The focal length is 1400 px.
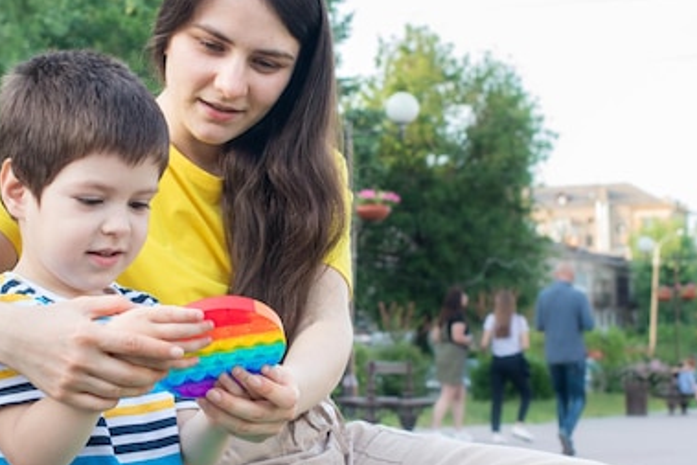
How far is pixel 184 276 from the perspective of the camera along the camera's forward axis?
7.89 ft

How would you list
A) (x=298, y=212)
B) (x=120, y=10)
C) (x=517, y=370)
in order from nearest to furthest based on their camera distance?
(x=298, y=212)
(x=517, y=370)
(x=120, y=10)

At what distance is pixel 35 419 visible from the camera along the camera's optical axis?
5.84 ft

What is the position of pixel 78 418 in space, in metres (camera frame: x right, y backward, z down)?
(-0.34, -1.76, 0.24)

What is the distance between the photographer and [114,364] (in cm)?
168

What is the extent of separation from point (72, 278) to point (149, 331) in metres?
0.36

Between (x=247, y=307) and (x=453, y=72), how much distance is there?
44.5m

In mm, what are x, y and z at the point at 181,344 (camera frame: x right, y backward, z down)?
(-205, -1713, 138)

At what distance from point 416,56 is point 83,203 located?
44.8 m

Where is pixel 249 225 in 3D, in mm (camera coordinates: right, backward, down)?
(-178, -2505, -13)

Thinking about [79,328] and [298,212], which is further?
[298,212]

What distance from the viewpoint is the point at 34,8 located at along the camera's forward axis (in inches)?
1156

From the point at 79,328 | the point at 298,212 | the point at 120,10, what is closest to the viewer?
the point at 79,328

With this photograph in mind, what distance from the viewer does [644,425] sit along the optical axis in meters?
23.4

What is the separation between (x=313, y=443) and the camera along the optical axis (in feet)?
7.92

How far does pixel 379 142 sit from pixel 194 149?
126 feet

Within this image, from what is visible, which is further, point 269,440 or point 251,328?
point 269,440

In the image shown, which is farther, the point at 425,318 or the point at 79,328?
the point at 425,318

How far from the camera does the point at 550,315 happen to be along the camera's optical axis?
47.0 ft

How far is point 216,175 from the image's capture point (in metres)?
2.58

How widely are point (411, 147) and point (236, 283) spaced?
4177 cm

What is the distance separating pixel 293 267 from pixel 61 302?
0.75 metres

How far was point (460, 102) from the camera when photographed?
45536 millimetres
